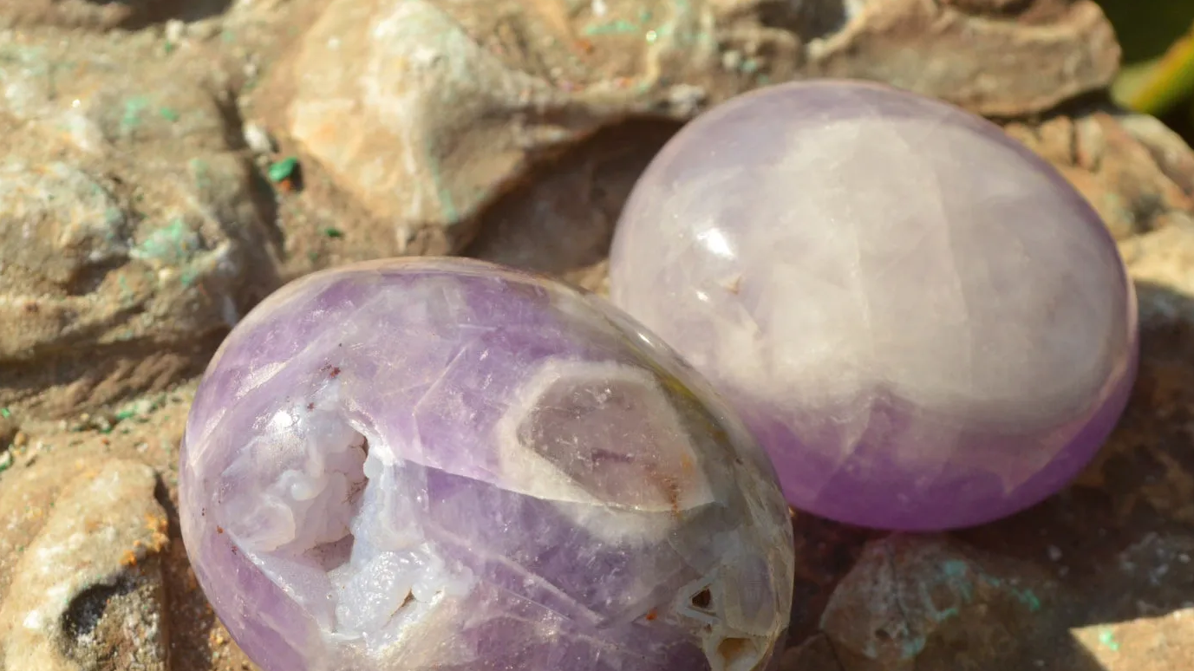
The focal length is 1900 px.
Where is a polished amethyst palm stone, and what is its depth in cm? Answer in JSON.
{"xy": [484, 525], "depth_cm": 16.8}
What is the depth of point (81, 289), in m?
0.211
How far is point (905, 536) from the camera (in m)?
0.214
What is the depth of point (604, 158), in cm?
24.4
